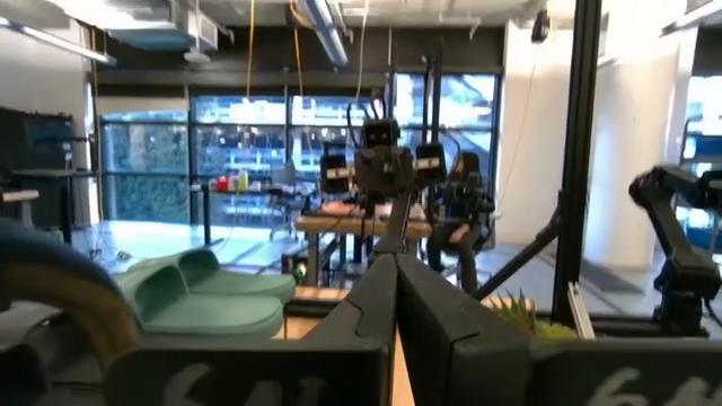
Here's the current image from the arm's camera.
Operator: Is the surface at x=363, y=21 nearer to the point the photo was taken from than the surface at x=352, y=258?
A. No
B. Yes
Robot: A. No
Operator: Is the surface at x=272, y=89 nearer to the point the photo was taken from than the surface at x=431, y=294?
A. Yes
B. No
Robot: B. No
Operator: Is the surface at x=237, y=218 at less than 6.9 meters from the camera?
A. No
B. Yes
Robot: B. Yes
Operator: At what distance from the camera does the surface at x=249, y=239 appear?
A. 4.92 meters
B. 8.33 meters
Robot: A. 4.92 meters
Operator: In this picture, how far from the camera is the surface at x=104, y=161?
A. 4.94 meters
B. 8.45 meters
Robot: A. 4.94 meters
Operator: What's the 3D distance the surface at x=431, y=294 to the surface at x=249, y=239?
A. 5.11 meters
B. 2.72 meters
C. 9.59 meters
D. 1.45 meters
Robot: A. 5.11 meters
Operator: What's the distance between the surface at x=272, y=89 and the surface at x=352, y=258?
A. 5.18 meters
B. 2.73 meters
Robot: B. 2.73 meters
